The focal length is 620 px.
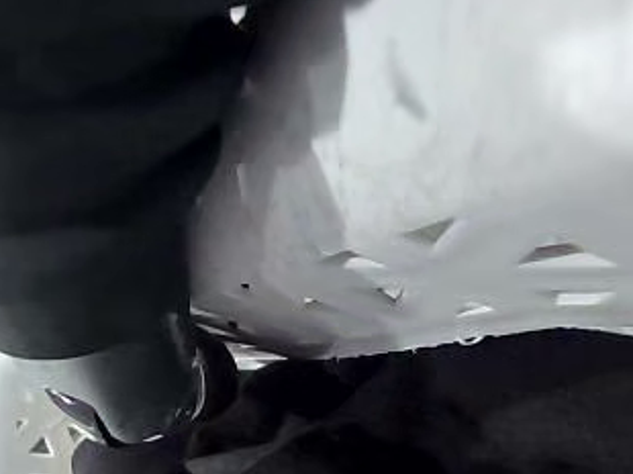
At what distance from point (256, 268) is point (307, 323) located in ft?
0.049

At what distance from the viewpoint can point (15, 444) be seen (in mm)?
172

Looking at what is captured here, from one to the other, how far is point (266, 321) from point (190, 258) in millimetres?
18

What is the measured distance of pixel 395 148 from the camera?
2.22 inches

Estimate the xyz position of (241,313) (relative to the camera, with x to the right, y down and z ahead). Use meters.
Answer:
(-0.010, 0.011, 0.087)

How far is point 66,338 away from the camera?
2.56 inches

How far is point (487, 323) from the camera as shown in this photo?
0.077 m

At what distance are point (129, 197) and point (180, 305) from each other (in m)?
0.017

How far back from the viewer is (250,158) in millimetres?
66

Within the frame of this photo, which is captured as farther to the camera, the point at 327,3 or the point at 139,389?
the point at 139,389

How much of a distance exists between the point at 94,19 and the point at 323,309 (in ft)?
0.144

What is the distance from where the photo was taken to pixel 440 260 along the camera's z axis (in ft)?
0.213

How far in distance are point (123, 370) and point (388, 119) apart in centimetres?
4.2

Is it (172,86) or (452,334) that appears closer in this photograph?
(172,86)

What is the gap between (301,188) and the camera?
0.065 metres

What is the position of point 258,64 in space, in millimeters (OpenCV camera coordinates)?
(-5, -16, 62)

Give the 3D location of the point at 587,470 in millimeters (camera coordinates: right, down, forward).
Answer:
(34, 30, 74)

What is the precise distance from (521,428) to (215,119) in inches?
2.16

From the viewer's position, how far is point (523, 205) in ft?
0.176

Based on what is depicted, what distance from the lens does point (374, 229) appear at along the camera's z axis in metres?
0.063
